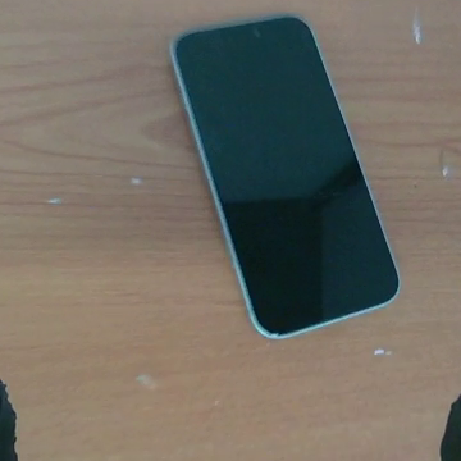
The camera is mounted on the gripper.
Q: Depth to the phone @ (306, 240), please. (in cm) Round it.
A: ~22 cm.
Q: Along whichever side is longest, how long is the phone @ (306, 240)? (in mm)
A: ~148 mm.
